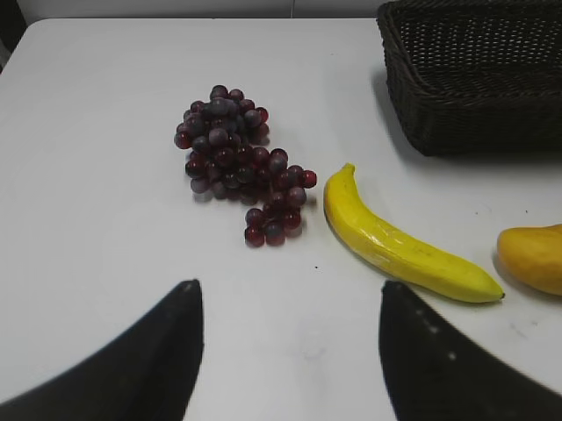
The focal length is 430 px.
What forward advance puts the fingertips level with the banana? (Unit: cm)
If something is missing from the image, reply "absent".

23.0 cm

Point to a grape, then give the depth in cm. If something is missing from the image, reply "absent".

column 238, row 158, 40.6 cm

